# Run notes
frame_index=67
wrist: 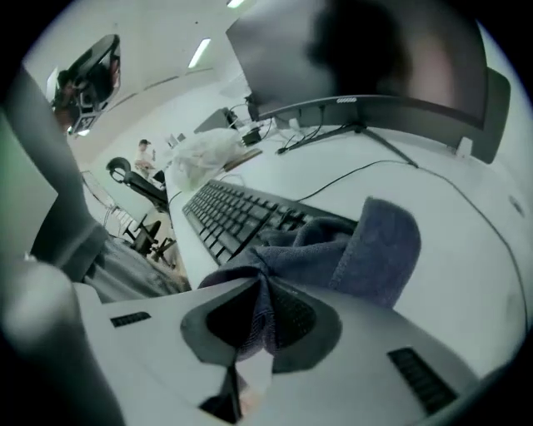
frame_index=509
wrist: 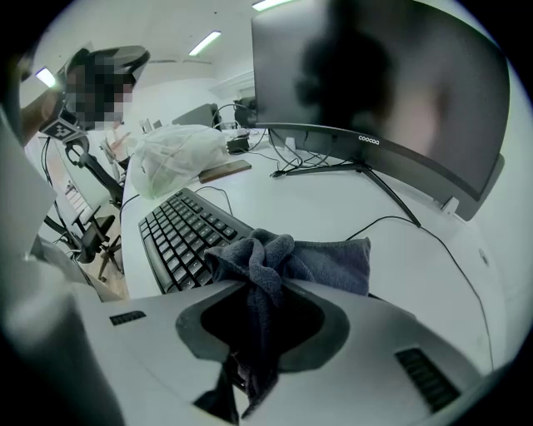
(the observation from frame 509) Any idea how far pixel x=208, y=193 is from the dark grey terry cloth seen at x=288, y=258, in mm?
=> about 245 mm
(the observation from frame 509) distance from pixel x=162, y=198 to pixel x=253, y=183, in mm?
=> about 247 mm
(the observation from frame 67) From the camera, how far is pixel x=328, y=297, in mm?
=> about 66 mm
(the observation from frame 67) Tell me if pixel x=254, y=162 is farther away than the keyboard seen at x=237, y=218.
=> yes
